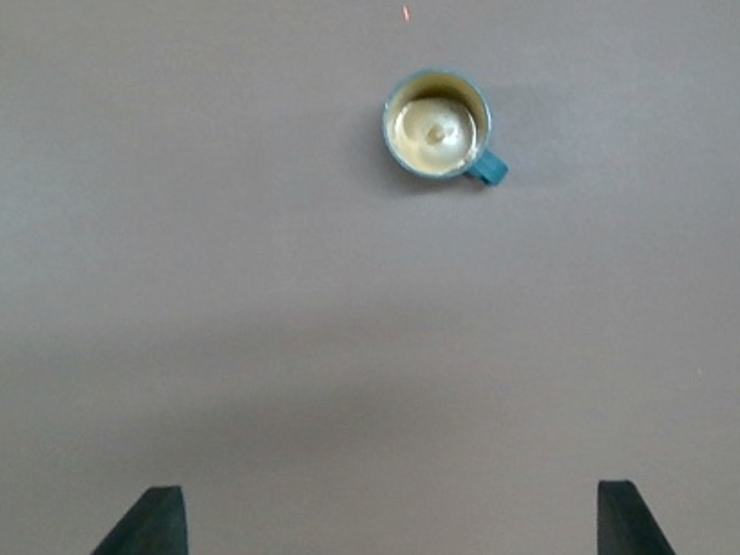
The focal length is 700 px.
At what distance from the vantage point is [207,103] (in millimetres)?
628

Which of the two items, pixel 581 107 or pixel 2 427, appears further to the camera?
pixel 2 427

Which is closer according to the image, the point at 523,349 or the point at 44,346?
the point at 523,349

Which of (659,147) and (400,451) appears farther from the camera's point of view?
(400,451)

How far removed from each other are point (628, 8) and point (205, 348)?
483 millimetres

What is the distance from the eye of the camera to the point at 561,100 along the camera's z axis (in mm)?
597

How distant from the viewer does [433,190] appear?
0.617m

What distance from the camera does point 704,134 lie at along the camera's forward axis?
1.927 feet

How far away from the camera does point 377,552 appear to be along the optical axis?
65.9cm

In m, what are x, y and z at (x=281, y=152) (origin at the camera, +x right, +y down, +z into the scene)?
(-0.077, -0.111, 0.626)

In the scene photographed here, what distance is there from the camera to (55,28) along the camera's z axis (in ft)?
2.079

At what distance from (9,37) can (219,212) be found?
241 mm

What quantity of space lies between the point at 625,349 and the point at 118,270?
461mm

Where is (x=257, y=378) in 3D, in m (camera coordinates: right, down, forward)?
(-0.100, 0.091, 0.652)

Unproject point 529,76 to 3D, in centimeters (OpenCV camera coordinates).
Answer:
(14.0, -17.7, 59.8)

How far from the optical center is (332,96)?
0.617m

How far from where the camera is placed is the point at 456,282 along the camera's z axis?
2.048ft

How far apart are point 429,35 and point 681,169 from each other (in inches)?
9.93

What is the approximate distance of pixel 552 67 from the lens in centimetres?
59.5

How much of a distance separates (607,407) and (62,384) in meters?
0.496

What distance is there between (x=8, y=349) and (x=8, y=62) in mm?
258
